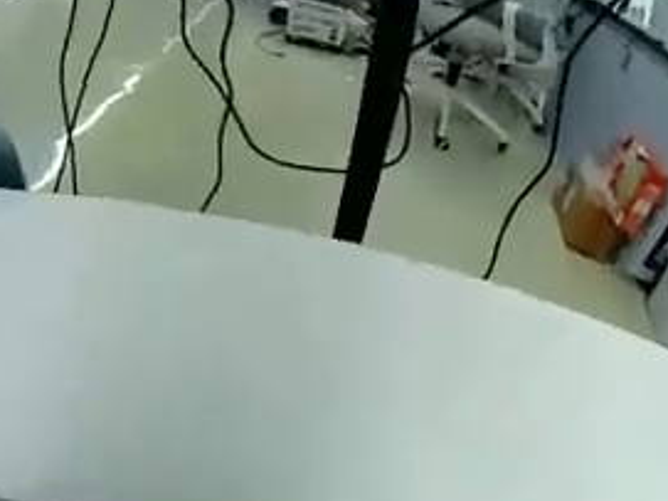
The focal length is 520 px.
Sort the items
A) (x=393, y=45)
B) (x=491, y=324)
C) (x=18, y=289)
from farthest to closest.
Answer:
(x=393, y=45) → (x=491, y=324) → (x=18, y=289)

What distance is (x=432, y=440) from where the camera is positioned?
0.168m

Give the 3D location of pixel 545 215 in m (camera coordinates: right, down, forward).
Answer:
(0.761, -0.159, 1.762)

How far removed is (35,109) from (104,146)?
1.458 ft

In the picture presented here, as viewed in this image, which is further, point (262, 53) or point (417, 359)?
point (262, 53)

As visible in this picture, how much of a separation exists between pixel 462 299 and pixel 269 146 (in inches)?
58.40

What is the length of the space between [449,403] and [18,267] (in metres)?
0.177

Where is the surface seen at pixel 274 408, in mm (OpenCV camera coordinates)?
(-19, 51, 163)

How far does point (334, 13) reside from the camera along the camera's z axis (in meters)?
2.368

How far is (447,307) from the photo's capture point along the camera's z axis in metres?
0.218

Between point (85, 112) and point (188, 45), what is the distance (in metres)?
0.770

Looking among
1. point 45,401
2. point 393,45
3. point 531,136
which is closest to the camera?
point 45,401

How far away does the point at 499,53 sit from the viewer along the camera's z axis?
1842 mm

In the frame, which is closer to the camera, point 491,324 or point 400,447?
point 400,447

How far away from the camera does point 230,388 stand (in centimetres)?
16.5

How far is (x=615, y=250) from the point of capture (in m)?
1.643

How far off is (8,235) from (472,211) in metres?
1.565

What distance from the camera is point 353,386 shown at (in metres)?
0.177

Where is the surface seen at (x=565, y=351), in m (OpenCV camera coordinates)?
(0.107, 0.038, 0.218)

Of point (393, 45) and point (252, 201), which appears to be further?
point (252, 201)

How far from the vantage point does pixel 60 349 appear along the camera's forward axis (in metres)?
0.161

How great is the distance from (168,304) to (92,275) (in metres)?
0.035

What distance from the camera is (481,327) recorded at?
21.5 cm
